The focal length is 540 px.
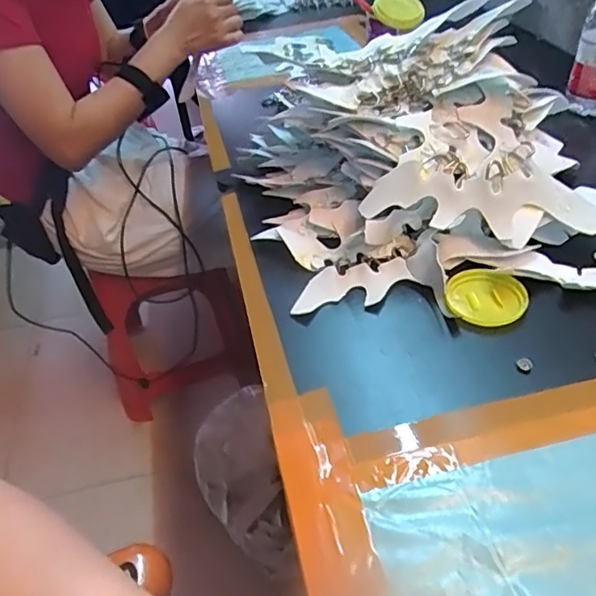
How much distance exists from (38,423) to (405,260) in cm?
129.7

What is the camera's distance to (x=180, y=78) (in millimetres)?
934

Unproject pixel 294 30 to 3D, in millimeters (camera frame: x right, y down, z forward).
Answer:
(-7, -543, 1109)

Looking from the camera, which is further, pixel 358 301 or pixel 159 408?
pixel 159 408

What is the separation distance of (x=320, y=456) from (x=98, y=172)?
0.743 m

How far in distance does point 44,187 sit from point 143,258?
203 mm

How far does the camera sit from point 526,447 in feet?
1.194

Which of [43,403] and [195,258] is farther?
[43,403]

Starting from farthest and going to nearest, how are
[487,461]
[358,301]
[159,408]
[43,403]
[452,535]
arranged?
[43,403]
[159,408]
[358,301]
[487,461]
[452,535]

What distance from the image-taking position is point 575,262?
494mm

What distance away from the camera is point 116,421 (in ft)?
4.523

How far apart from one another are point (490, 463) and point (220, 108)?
71.1 centimetres

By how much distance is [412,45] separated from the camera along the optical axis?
20.39 inches

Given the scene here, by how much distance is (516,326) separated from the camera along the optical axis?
0.448m

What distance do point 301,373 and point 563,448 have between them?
0.629 feet

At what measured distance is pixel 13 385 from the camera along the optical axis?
5.186ft

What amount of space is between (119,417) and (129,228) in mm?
606

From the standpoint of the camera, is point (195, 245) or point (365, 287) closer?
point (365, 287)

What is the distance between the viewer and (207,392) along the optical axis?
1331 millimetres

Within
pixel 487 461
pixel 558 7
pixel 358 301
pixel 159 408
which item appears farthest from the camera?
pixel 159 408

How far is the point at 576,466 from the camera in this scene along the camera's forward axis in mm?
351

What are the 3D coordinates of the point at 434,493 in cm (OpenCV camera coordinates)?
(8.6, 12.4, 34.5)

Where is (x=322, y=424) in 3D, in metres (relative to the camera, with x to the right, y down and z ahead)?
(0.018, 0.091, 0.393)
